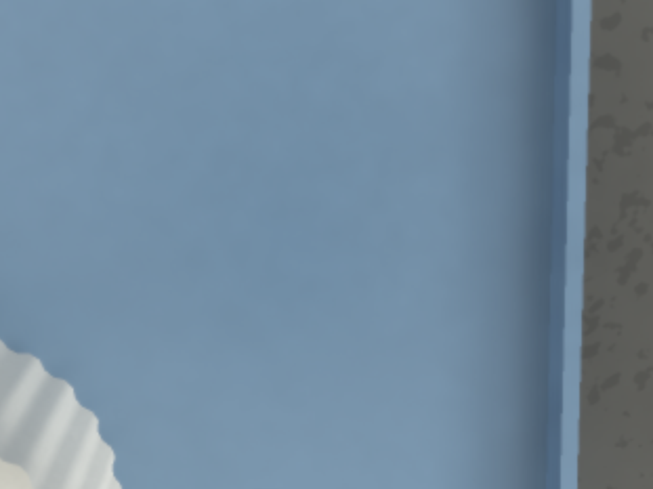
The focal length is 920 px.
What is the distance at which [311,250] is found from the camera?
0.133 meters

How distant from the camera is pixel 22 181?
12.8cm

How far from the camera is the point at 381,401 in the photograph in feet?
0.460

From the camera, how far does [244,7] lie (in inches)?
4.83

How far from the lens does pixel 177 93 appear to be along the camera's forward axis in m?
0.126

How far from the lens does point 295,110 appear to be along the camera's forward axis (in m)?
0.127

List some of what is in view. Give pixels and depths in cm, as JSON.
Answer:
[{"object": "tray", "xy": [78, 76], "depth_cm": 12.4}]
